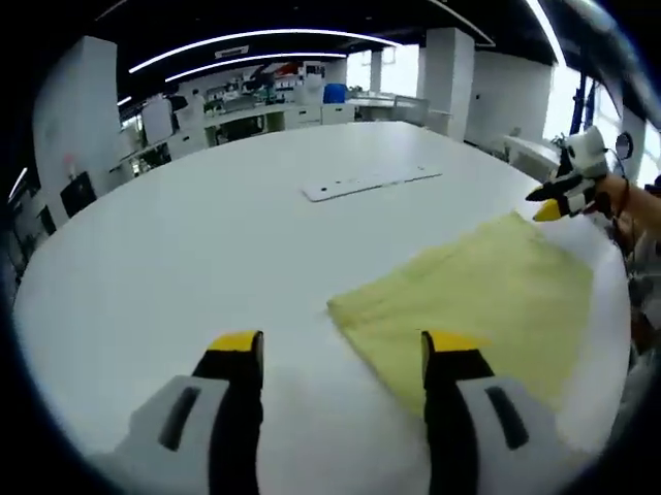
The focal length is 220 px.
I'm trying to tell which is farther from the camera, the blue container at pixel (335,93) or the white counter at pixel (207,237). The blue container is farther.
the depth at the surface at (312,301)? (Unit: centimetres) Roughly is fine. 19 cm, roughly.
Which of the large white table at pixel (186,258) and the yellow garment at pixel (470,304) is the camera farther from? The large white table sits farther back.
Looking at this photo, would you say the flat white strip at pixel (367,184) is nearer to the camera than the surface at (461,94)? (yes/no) yes
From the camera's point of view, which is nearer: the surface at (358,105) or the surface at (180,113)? The surface at (180,113) sits closer.
